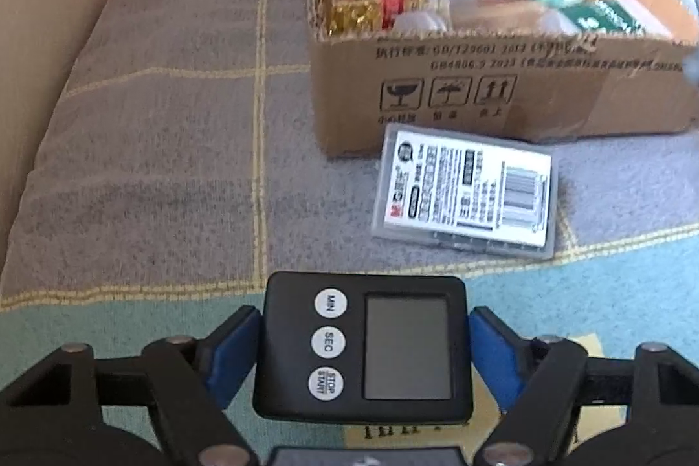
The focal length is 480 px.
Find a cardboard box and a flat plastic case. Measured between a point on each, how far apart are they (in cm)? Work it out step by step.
Cardboard box: at (501, 89), depth: about 22.8 cm
Flat plastic case: at (466, 193), depth: about 22.2 cm
Offset in the image plane: about 5.5 cm
Depth offset = 22.8 - 22.2 = 0.6 cm
Distance = sqrt(offset in the image plane^2 + depth offset^2) = sqrt(5.5^2 + 0.6^2) = 5.5 cm
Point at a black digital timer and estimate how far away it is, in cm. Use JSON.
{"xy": [360, 345], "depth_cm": 14.2}
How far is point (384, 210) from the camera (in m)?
0.223
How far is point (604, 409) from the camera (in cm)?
17.4
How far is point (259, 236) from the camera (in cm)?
22.4
